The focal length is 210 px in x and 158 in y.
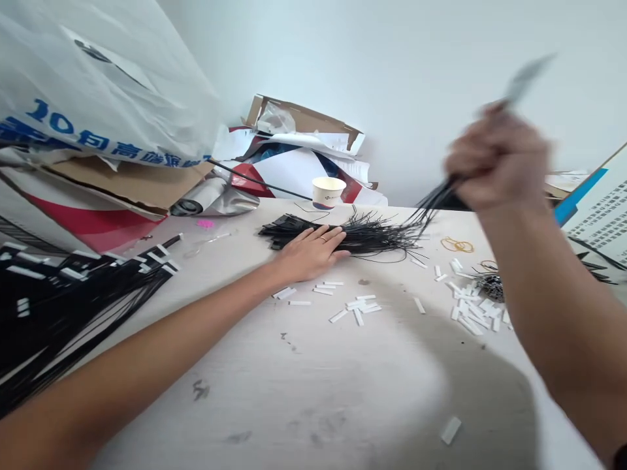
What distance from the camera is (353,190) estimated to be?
89.9 cm

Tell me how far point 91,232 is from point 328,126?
92.4cm

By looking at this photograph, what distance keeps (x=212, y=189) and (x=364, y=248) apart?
34.7 cm

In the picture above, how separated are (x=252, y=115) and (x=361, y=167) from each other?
1.585ft

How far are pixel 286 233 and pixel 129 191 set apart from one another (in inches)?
9.15

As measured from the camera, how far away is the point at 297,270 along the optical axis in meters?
0.289

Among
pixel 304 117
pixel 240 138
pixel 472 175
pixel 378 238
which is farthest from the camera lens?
pixel 304 117

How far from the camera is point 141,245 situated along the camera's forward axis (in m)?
0.349

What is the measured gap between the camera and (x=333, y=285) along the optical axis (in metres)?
0.317

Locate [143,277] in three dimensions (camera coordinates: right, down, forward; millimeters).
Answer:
(-238, 79, 290)

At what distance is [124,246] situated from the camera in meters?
0.326

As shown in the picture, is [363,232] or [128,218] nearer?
[128,218]

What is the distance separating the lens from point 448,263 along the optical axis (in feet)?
1.294

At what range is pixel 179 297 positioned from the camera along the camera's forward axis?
10.86 inches

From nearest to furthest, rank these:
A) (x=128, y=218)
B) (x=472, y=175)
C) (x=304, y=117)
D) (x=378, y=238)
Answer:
(x=472, y=175) → (x=128, y=218) → (x=378, y=238) → (x=304, y=117)

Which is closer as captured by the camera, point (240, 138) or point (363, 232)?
point (363, 232)

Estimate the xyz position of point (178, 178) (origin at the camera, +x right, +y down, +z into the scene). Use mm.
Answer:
(-225, -124, 351)

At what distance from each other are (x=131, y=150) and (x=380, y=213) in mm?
449

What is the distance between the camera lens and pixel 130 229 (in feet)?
1.071

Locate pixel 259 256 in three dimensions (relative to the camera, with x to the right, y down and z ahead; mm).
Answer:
(-90, 49, 350)

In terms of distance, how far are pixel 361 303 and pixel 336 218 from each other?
0.244 metres

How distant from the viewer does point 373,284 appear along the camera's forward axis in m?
0.330
